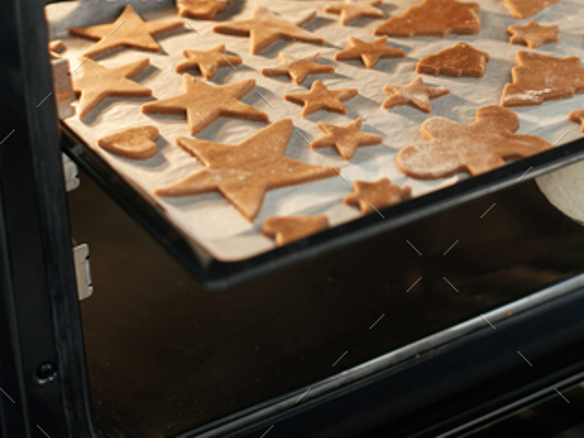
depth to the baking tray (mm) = 858
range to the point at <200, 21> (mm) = 963
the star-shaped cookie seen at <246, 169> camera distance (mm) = 805
